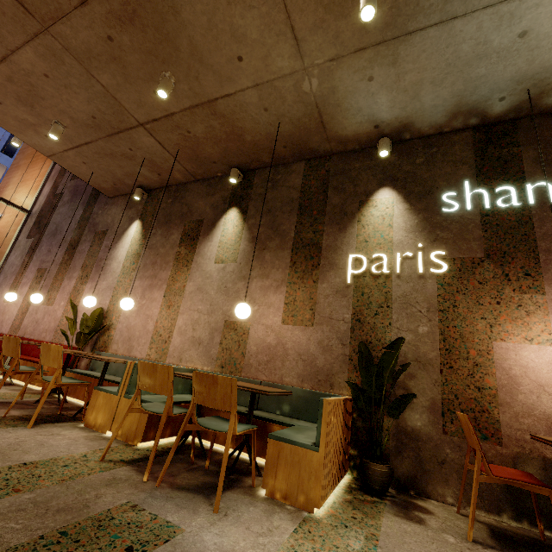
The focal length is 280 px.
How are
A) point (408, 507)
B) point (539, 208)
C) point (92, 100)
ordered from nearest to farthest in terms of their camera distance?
point (408, 507) < point (539, 208) < point (92, 100)

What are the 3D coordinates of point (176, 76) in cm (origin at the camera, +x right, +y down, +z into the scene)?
(-140, -280, 387)

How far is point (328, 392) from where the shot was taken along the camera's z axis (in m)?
3.45

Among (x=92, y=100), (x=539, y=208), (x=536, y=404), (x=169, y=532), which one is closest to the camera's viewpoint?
(x=169, y=532)

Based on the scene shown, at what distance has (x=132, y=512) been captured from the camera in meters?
1.71

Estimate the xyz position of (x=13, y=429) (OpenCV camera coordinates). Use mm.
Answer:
(-2676, 1560, 2812)

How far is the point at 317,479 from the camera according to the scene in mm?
2129

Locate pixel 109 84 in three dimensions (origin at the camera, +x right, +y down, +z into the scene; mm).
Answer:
(-2491, -2879, 4141)

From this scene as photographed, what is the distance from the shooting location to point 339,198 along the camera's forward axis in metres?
4.41

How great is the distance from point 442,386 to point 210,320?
10.9ft

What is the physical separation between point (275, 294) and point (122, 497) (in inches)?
113

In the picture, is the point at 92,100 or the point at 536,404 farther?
the point at 92,100

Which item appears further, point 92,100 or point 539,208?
point 92,100

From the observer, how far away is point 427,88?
351 centimetres

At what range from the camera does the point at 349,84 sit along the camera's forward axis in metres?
3.61

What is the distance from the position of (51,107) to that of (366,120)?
5262 mm

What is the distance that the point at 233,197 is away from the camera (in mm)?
5418

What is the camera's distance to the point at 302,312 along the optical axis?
397 cm

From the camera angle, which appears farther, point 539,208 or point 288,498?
point 539,208

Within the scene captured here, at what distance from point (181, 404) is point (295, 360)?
1532mm

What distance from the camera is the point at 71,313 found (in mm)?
6215

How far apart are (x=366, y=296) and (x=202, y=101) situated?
12.3 ft

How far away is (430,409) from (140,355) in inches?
179
